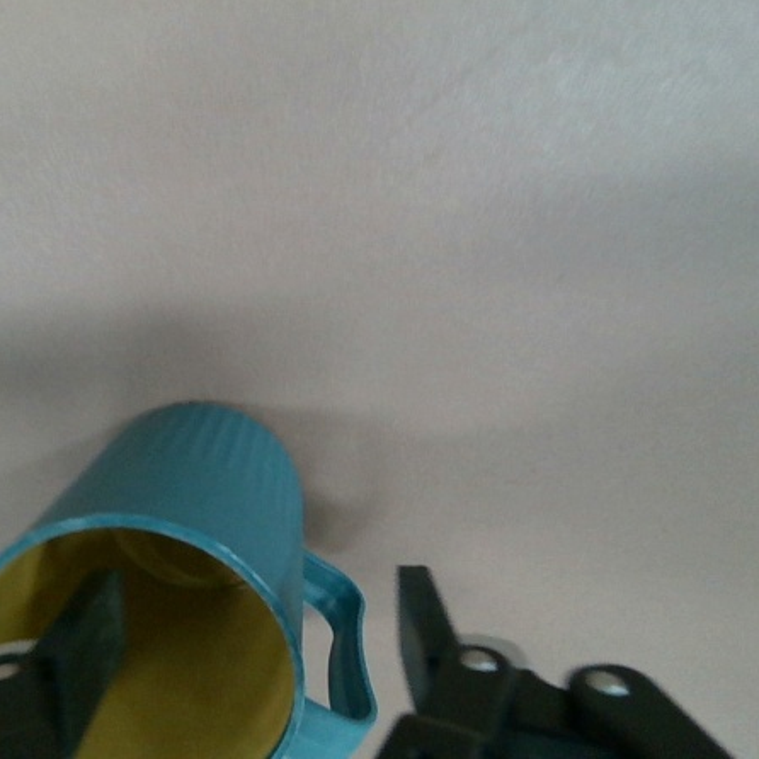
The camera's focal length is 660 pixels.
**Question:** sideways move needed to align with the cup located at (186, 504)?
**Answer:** left: 1.6 centimetres

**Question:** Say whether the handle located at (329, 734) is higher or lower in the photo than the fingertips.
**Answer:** lower

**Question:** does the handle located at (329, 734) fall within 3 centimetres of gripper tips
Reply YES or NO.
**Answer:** NO

